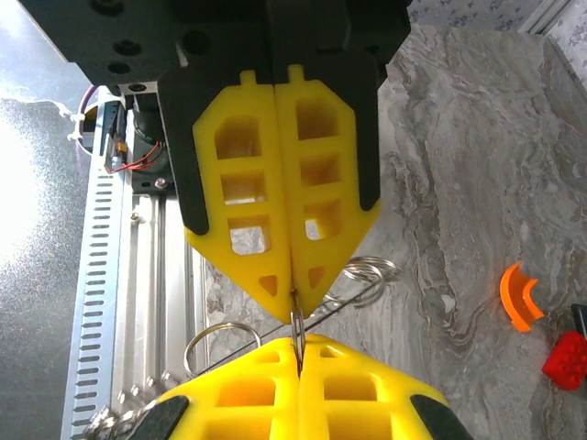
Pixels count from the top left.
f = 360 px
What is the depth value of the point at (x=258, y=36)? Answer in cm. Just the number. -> 8.5
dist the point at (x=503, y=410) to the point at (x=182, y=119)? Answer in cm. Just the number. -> 47.3
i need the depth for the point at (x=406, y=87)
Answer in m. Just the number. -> 0.595
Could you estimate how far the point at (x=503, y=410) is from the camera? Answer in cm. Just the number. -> 39.8
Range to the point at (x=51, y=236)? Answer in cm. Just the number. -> 39.1
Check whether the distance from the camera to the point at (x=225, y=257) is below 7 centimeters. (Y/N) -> N
